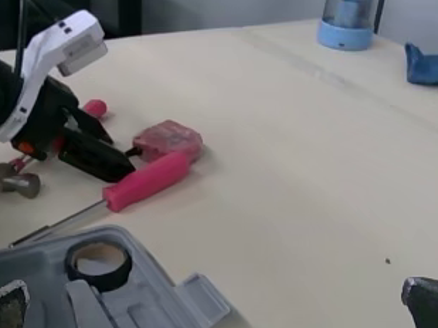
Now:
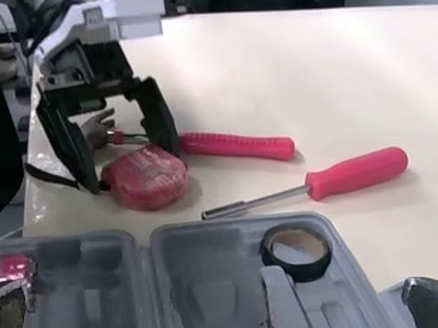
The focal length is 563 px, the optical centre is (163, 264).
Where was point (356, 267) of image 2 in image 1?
[154, 268]
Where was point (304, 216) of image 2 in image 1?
[103, 230]
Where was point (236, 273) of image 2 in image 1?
[43, 293]
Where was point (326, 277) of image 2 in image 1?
[129, 282]
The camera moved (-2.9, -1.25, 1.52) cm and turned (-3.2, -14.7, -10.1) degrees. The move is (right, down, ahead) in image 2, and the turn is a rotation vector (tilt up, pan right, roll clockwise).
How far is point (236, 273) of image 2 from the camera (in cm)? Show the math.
In image 1: (43, 293)
Lens distortion: small
With the camera's turn undone = (43, 293) rotated by (3.2, 14.7, 10.1) degrees = (188, 253)
Shift in x = 188 - 236 = -48 px
Pixels from centre = 188 - 163 = 25 px
Depth = (focal length * move right - pixels from centre * move ahead) / shift = (563 * (-2.9) - 25 * 1.52) / (-48) = (-1632.7 - 38) / (-48) = -1670.7 / (-48) = 34.8 cm
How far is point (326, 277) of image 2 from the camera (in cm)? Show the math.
In image 1: (129, 282)
Lens distortion: small
With the camera's turn undone = (129, 282) rotated by (3.2, 14.7, 10.1) degrees = (274, 257)
Shift in x = 274 - 326 = -52 px
Pixels from centre = 274 - 163 = 111 px
Depth = (focal length * move right - pixels from centre * move ahead) / shift = (563 * (-2.9) - 111 * 1.52) / (-52) = (-1632.7 - 168.72) / (-52) = -1801.42 / (-52) = 34.6 cm
